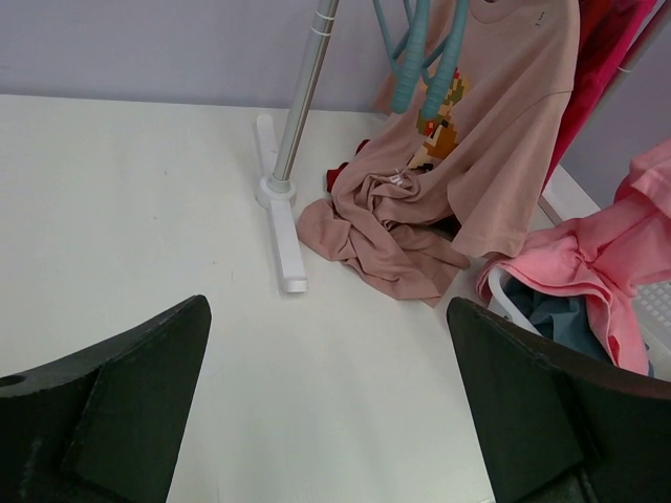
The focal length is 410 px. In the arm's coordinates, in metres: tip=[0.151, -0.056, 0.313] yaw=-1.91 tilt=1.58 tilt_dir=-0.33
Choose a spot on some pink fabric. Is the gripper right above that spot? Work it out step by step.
Pink fabric: at (613, 250)
Where the gripper would land: (254, 487)
Error right in the image ≈ 0.352 m
Error up in the image ≈ 0.221 m
Image right, in the arm's axes = (cos(yaw), sin(yaw)) = (cos(-1.91), sin(-1.91)) = (-0.333, -0.943)
Image up, in the arm's axes = (-sin(yaw), cos(yaw)) = (0.943, -0.333)
Move = error right * image right + error up * image up = 0.352 * (-0.333, -0.943) + 0.221 * (0.943, -0.333) = (0.091, -0.406) m
Goal = tip + move = (0.151, -0.056) + (0.091, -0.406) = (0.242, -0.462) m
Distance to move = sqrt(0.091^2 + (-0.406)^2) = 0.416 m
Lined up (within 0.02 m)? 0.416 >= 0.02, so no
